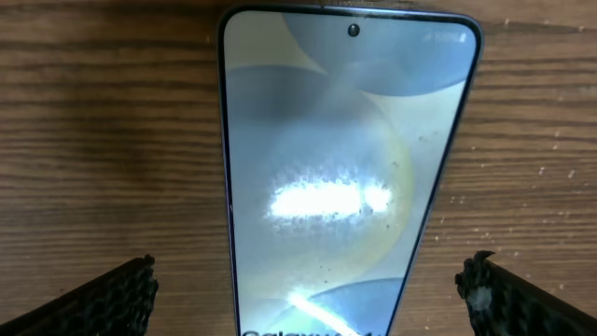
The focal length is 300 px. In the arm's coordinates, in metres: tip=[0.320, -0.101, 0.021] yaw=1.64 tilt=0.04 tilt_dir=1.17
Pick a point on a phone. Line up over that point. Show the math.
Phone: at (347, 78)
Spot straight below the gripper: (294, 223)
Error right in the picture ≈ 0.016 m
Error up in the picture ≈ 0.056 m
Picture right, in the arm's axes = (cos(yaw), sin(yaw)) = (cos(1.64), sin(1.64)) = (-0.069, 0.998)
Picture up, in the arm's axes = (-sin(yaw), cos(yaw)) = (-0.998, -0.069)
Move = error right × picture right + error up × picture up = 0.016 × (-0.069, 0.998) + 0.056 × (-0.998, -0.069) = (-0.057, 0.012) m
New position = tip + move = (0.320, -0.101) + (-0.057, 0.012) = (0.263, -0.089) m
Distance to move = √((-0.057)² + 0.012²) = 0.058 m
Lined up before moving (within 0.02 m)? 0.058 ≥ 0.02, so no
